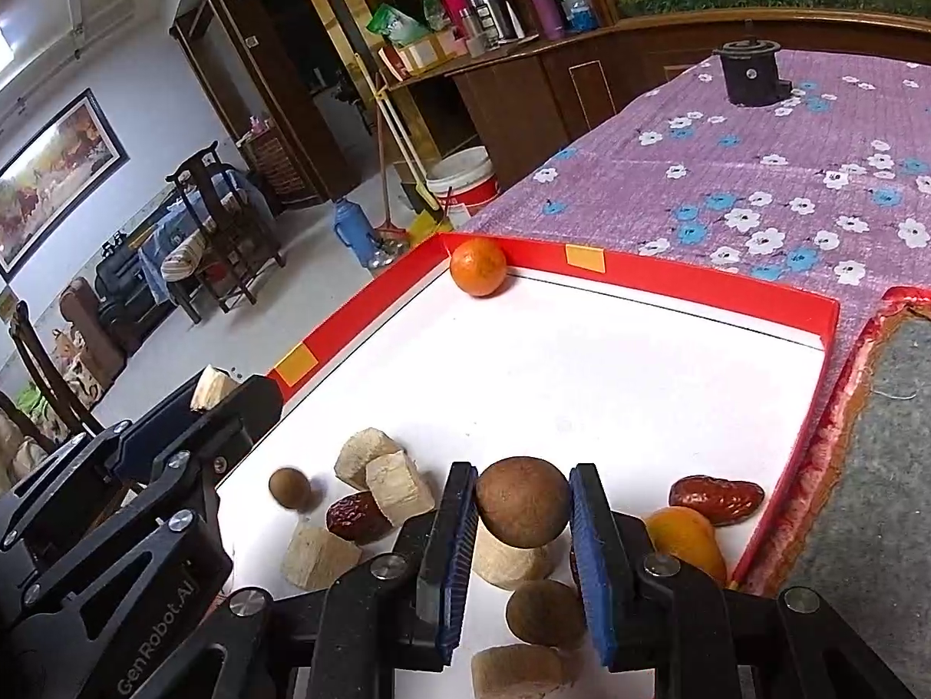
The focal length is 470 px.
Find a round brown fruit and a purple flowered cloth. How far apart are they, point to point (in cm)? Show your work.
Round brown fruit: pixel (522, 493), depth ≈ 10.3 cm
Purple flowered cloth: pixel (872, 181), depth ≈ 23.4 cm
Difference in the image plane ≈ 27.7 cm
Depth difference = 23.4 - 10.3 = 13.1 cm
Straight-line distance = √(difference in the image plane² + depth difference²) = √(27.7² + 13.1²) = 30.6 cm
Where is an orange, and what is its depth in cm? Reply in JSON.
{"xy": [680, 531], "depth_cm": 11.7}
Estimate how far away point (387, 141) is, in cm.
207.1
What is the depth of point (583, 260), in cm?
24.7
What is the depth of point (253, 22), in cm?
246.2
